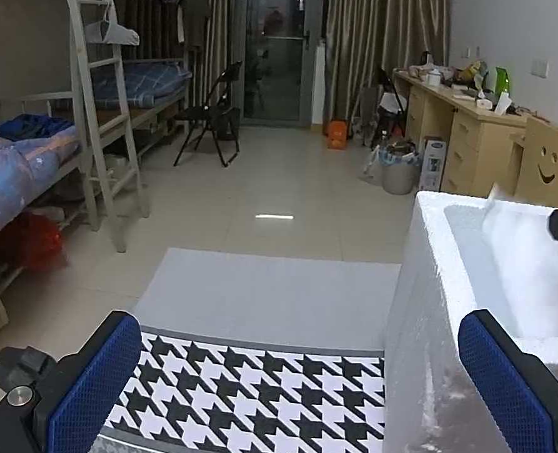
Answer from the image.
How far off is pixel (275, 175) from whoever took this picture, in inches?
around 105.2 inches
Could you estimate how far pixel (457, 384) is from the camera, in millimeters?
around 147 millimeters
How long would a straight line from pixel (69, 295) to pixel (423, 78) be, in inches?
around 100.8 inches
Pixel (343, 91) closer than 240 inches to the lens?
yes
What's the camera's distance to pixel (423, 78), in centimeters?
around 246.9 centimeters
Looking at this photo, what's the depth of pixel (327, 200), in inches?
around 91.8 inches
